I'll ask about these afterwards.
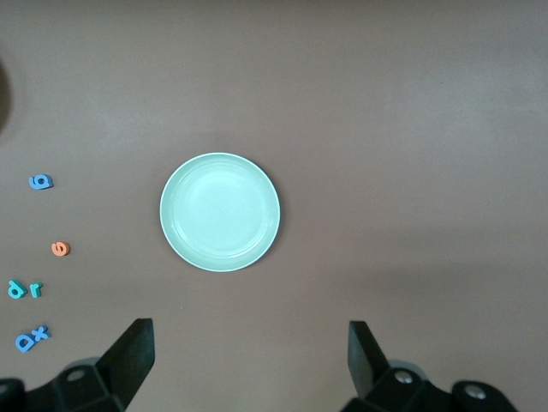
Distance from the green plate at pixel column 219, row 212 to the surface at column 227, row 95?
about 7.6 inches
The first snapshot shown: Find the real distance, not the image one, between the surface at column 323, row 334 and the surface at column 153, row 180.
about 15.9 inches
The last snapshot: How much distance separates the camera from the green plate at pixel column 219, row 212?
about 22.3 inches
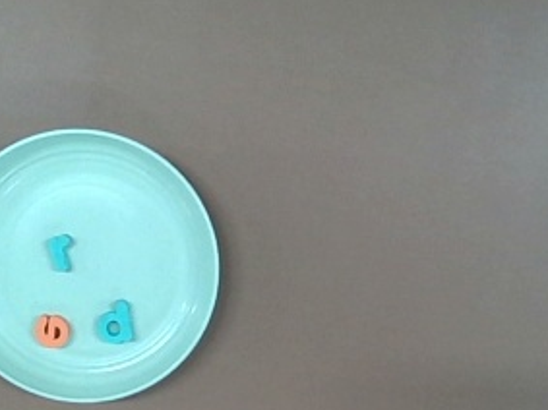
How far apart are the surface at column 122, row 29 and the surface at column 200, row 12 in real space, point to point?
about 2.2 inches
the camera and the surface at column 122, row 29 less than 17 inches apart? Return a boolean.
false
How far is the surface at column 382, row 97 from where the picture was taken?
about 22.4 inches
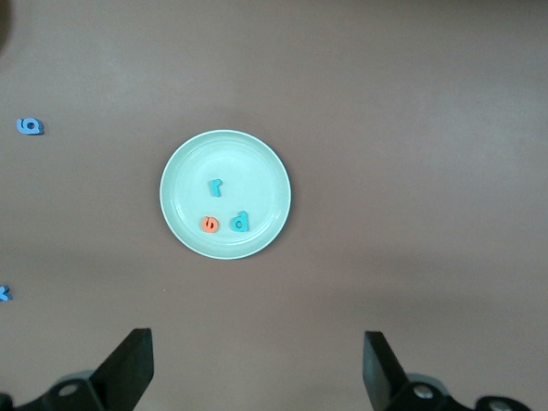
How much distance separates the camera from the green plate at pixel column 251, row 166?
about 22.1 inches
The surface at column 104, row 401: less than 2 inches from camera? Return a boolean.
false
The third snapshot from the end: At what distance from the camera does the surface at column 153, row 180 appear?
about 22.3 inches
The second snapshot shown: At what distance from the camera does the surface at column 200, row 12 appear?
about 21.9 inches
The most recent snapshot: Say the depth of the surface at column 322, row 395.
about 24.5 inches
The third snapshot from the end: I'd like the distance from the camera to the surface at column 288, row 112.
about 21.5 inches
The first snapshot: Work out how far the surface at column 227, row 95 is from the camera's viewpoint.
about 21.5 inches
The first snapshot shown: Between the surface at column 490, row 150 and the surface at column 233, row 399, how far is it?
about 25.0 inches
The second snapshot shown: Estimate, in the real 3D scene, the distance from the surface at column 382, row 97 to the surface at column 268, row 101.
about 3.3 inches
